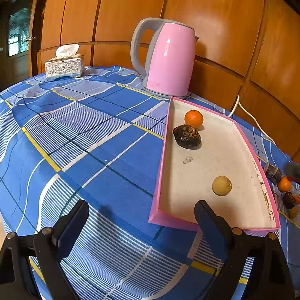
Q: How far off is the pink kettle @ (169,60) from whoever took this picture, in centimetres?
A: 32.3 centimetres
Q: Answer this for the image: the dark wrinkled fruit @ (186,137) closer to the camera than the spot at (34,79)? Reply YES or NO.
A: YES
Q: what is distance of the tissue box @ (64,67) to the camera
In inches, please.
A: 17.2 inches
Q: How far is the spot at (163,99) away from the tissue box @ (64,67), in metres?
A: 0.441 metres
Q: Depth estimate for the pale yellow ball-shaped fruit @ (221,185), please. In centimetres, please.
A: 15.7 centimetres
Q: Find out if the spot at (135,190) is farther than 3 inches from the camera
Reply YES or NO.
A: YES
